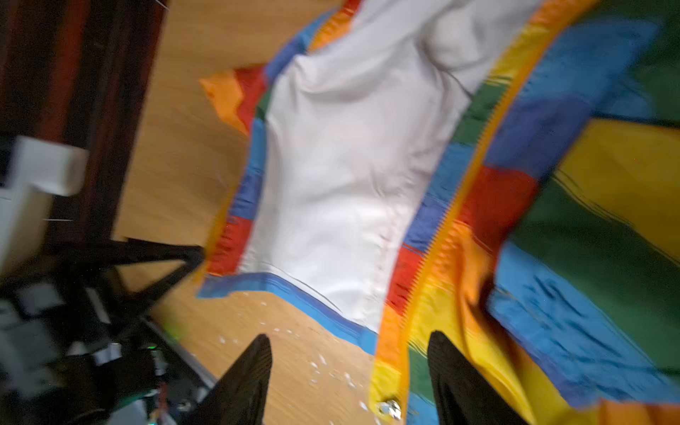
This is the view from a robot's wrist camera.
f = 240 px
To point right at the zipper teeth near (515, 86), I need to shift 13.8 centimeters to the right and 8.5 centimeters up.
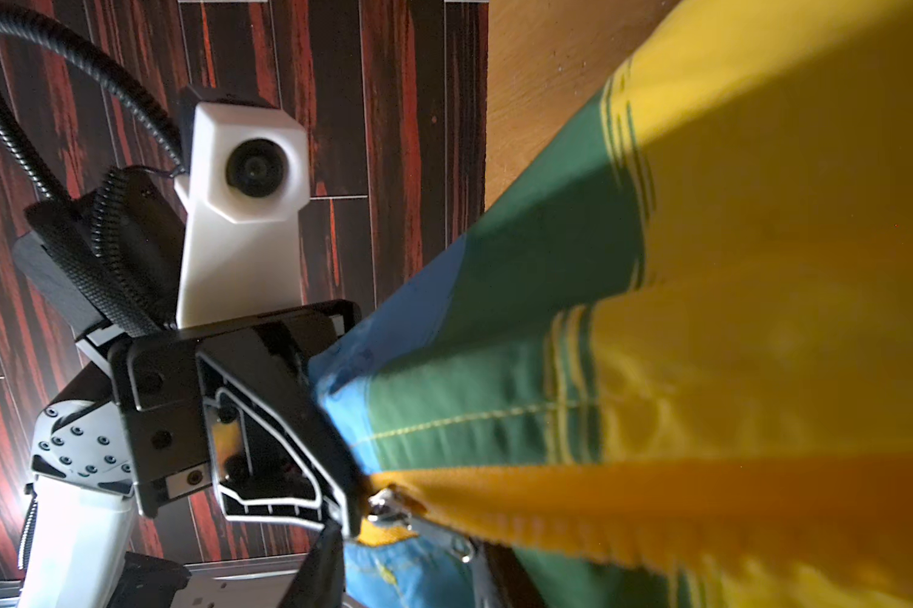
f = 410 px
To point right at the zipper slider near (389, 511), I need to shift 0.2 centimeters to the left and 0.4 centimeters up.
